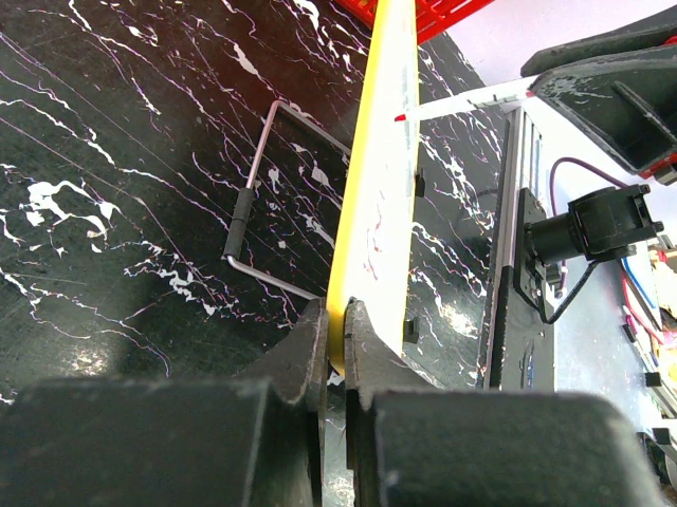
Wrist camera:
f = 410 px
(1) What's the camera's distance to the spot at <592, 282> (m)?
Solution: 0.754 metres
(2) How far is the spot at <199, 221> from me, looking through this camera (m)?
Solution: 0.265 metres
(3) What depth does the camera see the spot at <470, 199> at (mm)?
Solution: 527 millimetres
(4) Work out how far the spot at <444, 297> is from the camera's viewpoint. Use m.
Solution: 0.428 metres
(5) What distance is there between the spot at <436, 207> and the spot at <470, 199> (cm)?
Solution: 8.7 centimetres
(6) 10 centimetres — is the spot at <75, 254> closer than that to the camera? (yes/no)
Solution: no
